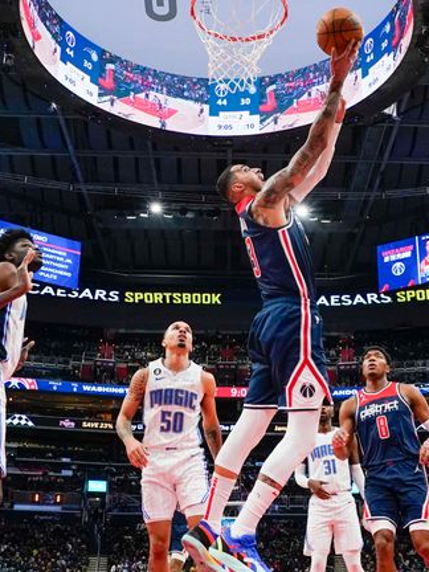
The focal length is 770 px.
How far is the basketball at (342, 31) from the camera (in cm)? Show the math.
Edge pixels: (339, 7), (339, 54)
Actual size ≈ 30.7 cm
Size in pixels = 54 - 7 = 47 px
Distance = focal length * actual size / size in pixels = 770 * 30.7 / 47 = 503.0 cm
